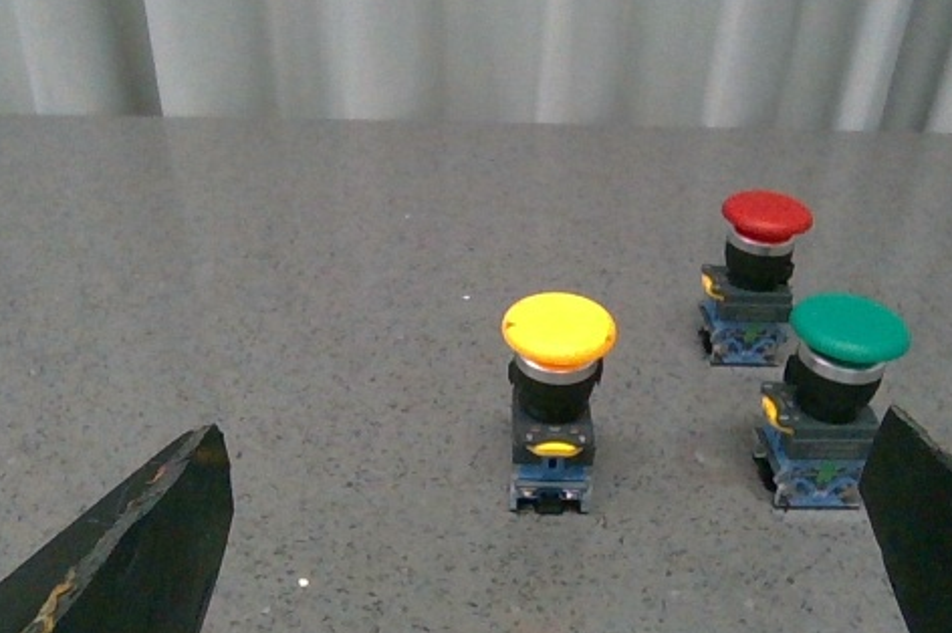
1. The yellow button at 555,400 sideways from the fingers: how far, in inches?
right by 0.8
2. How far in front of the tool tip does the yellow button at 555,400 sit along the approach axis, ignoring sideways offset, in inches? Number only.
5.3
